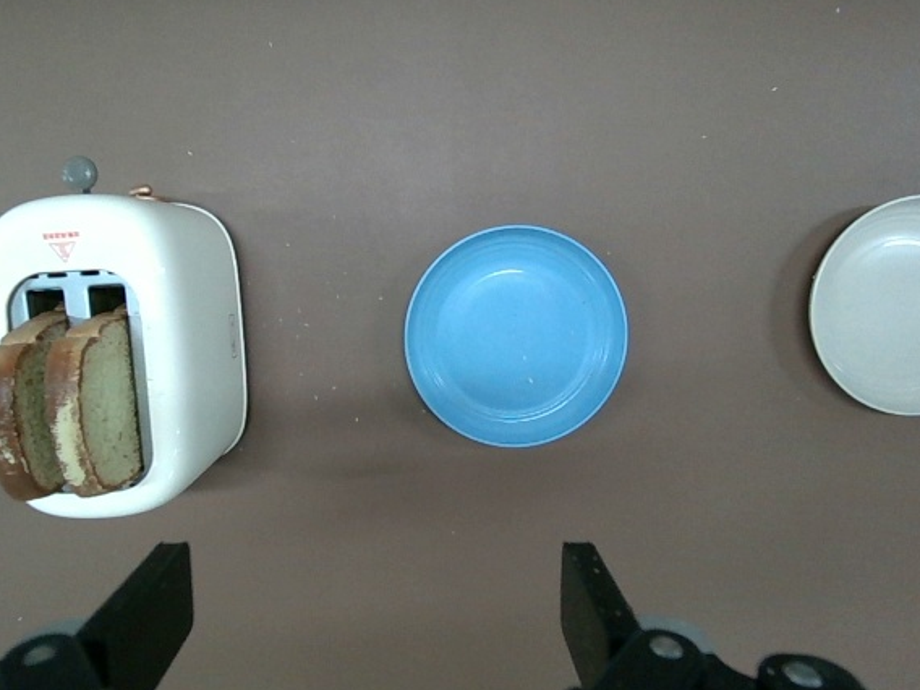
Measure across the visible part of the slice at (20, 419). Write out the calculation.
True size ~ 10.6 cm
Edge pixels: (19, 499), (23, 324)
Size in the image = sqrt((23 - 19)**2 + (499 - 324)**2) = 175 px
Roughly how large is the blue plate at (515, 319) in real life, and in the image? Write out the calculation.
True size ~ 19.8 cm
Edge pixels: (405, 336), (627, 336)
Size in the image = 627 - 405 = 222 px
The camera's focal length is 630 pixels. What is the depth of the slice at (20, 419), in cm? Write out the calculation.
Distance = focal length * true size / size in the image = 630 * 10.6 / 175 = 38.2 cm
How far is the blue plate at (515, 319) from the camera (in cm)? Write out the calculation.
Distance = focal length * true size / size in the image = 630 * 19.8 / 222 = 56.2 cm
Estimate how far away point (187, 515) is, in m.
0.595
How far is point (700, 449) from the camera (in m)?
0.592
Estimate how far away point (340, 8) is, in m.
0.551
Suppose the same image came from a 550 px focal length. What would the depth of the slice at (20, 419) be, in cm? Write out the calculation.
Distance = focal length * true size / size in the image = 550 * 10.6 / 175 = 33.3 cm
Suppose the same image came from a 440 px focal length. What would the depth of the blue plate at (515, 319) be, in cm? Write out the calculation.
Distance = focal length * true size / size in the image = 440 * 19.8 / 222 = 39.2 cm
